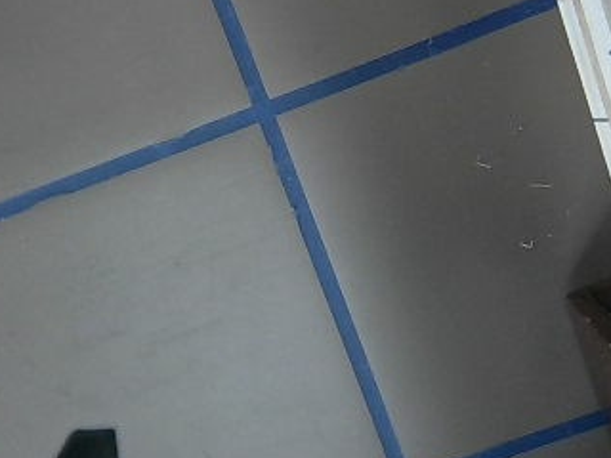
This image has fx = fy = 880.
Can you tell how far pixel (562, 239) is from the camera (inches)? I'd say 19.8 inches.
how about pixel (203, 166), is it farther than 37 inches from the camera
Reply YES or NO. NO.
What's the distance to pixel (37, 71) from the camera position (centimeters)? 50.6 centimeters.
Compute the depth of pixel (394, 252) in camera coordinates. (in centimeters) It's 51.0 centimeters away.
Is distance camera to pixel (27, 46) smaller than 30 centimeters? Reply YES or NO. NO.
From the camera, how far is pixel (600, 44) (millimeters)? Approximately 350 millimeters.
